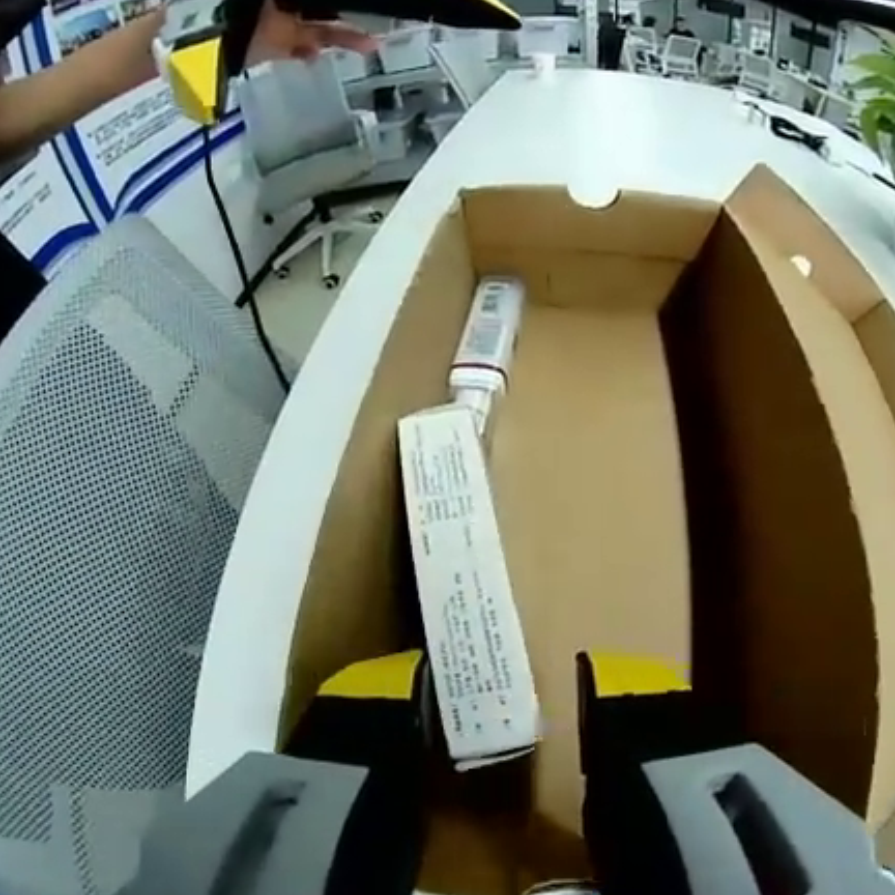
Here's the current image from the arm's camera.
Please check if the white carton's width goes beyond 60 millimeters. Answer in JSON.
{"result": false}

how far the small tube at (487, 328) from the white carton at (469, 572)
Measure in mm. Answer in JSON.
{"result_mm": 148}

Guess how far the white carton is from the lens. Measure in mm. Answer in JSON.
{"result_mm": 121}

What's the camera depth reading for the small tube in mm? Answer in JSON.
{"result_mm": 228}

